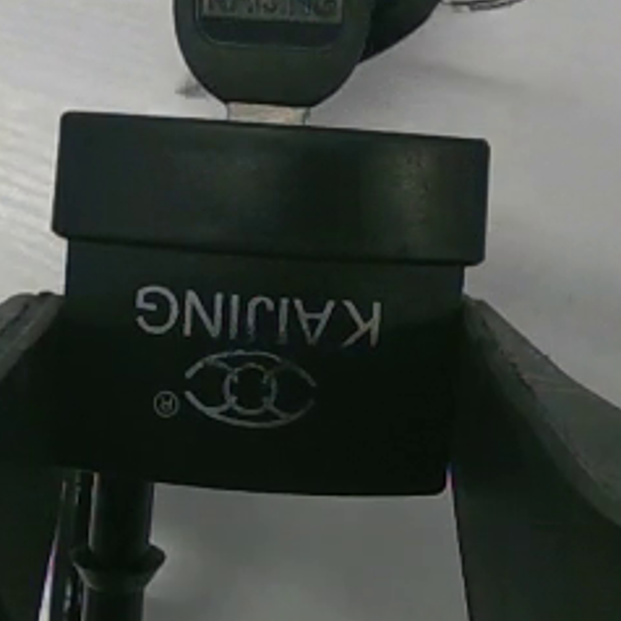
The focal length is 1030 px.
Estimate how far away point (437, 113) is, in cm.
19.6
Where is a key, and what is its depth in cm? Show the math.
Position in the image: (270, 22)
Opposite edges: (176, 10), (371, 10)
Size in the image = 371 - 176 = 195 px
Physical size ~ 2.6 cm
Depth = focal length * physical size / size in the image = 1030 * 2.6 / 195 = 13.7 cm
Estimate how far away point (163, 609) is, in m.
0.189
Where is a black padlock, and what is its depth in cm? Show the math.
Position in the image: (259, 332)
Opposite edges: (67, 295), (457, 319)
Size in the image = sqrt((457 - 67)**2 + (319 - 295)**2) = 391 px
Physical size ~ 5.0 cm
Depth = focal length * physical size / size in the image = 1030 * 5.0 / 391 = 13.2 cm
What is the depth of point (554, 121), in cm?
19.5
